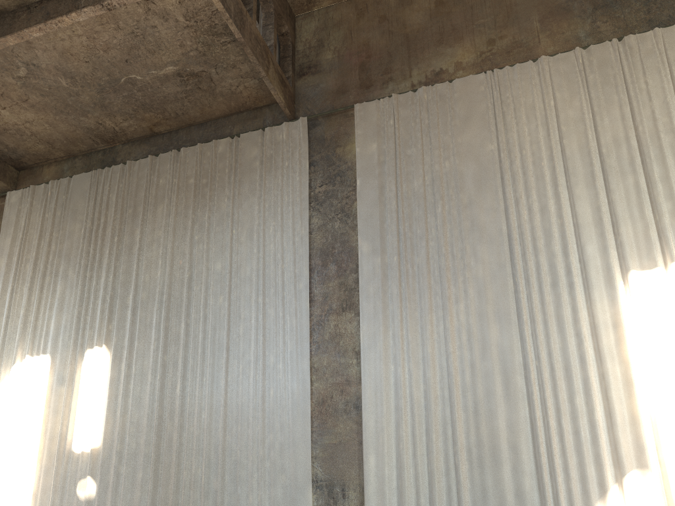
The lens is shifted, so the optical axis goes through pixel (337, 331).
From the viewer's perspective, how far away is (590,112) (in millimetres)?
9590

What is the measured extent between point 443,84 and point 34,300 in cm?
949

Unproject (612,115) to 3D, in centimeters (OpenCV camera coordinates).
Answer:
(447, -351, 943)

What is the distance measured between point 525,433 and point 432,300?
8.42ft

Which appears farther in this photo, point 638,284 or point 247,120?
point 247,120

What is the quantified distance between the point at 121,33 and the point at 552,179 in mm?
7911

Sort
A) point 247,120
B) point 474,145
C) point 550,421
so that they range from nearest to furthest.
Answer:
point 550,421, point 474,145, point 247,120

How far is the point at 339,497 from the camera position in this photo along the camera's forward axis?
9186 millimetres

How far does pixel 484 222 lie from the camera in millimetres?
9593

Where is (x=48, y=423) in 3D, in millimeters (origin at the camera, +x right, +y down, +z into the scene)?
(-5649, 1812, 11321)

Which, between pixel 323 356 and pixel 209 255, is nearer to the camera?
pixel 323 356

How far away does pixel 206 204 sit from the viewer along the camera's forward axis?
38.3 feet

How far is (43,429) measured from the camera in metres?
11.3

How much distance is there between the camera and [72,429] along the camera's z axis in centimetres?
1110

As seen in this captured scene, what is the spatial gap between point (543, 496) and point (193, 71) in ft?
32.0

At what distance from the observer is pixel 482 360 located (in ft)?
29.3

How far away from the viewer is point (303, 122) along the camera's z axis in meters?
11.5

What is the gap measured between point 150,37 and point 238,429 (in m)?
7.18

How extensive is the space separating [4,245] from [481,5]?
11.4m

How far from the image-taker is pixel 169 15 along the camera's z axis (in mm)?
9971

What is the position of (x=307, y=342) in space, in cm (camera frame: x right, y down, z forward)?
(-52, 20, 1002)

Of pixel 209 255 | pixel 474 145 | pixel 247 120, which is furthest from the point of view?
pixel 247 120

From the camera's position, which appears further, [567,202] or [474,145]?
[474,145]
